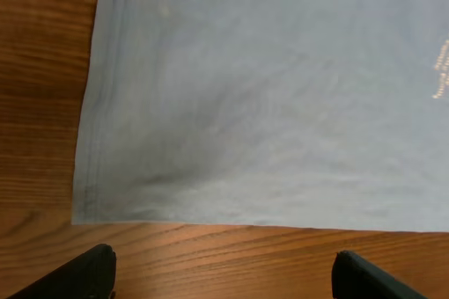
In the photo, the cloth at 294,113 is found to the right of the gripper.
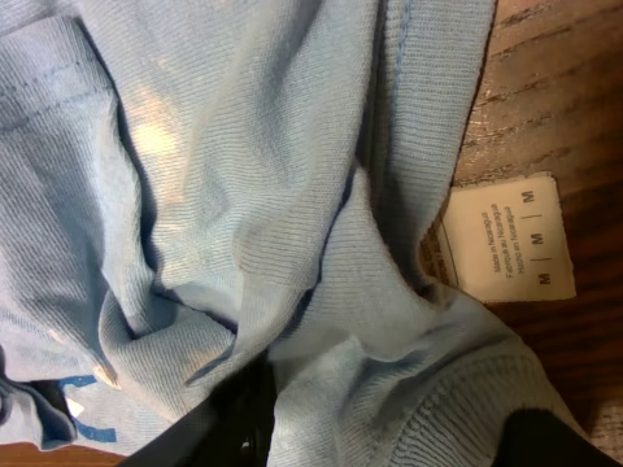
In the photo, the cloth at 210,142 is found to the left of the gripper.
